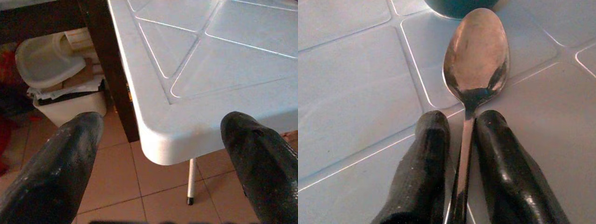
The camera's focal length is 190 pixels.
the metal spoon at (476,60) observed depth ... 12 centimetres.
camera depth of the spot at (333,27) ... 15 centimetres.
the spot at (471,13) depth from viewpoint ... 13 centimetres.
closest to lens, the spot at (454,56) or the spot at (329,38) ... The spot at (454,56).
depth of the spot at (572,27) ... 14 centimetres.
